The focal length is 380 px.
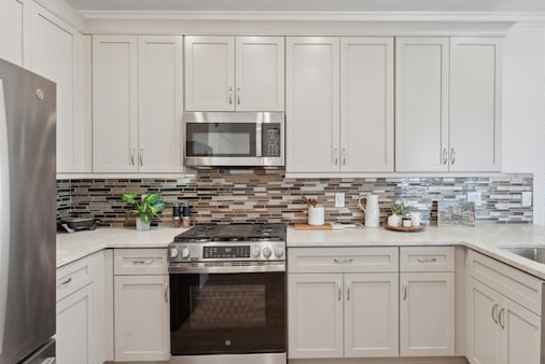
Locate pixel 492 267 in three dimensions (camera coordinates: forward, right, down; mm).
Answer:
(2102, 1263, 491)

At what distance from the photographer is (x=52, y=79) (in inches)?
100

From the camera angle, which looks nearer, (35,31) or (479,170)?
(35,31)

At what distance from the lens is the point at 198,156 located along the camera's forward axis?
2812 millimetres

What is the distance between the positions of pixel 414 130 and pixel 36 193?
239 cm

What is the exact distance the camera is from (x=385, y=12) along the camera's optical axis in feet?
9.06

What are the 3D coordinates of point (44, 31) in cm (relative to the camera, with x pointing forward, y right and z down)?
(247, -142, -94)

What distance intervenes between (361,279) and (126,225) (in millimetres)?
1949

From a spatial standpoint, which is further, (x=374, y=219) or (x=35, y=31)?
(x=374, y=219)

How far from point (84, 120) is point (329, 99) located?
5.94ft

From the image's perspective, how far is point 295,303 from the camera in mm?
2525

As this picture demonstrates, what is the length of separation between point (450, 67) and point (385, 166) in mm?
897

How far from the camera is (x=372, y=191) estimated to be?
3.13m

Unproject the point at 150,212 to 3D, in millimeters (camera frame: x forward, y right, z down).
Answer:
(2960, -920, 232)

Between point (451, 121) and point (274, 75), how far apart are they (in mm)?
1383

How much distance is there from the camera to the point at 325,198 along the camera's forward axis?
10.3ft

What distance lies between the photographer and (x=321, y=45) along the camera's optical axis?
2.81 metres

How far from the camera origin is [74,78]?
2798 millimetres

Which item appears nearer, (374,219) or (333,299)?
(333,299)

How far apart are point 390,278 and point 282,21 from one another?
199cm

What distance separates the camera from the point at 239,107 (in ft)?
9.32
